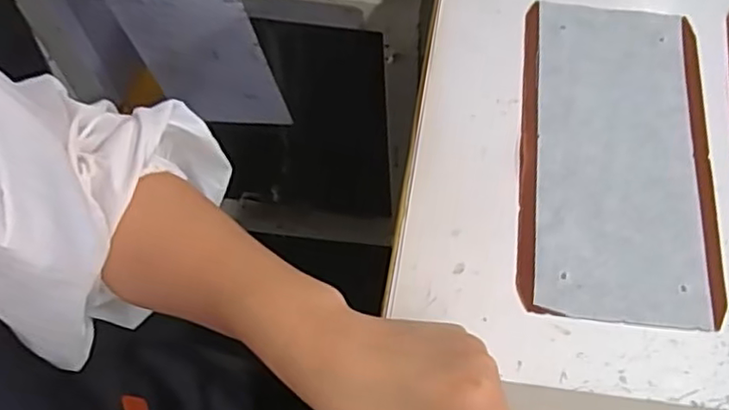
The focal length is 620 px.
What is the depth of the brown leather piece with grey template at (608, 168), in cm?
42.0
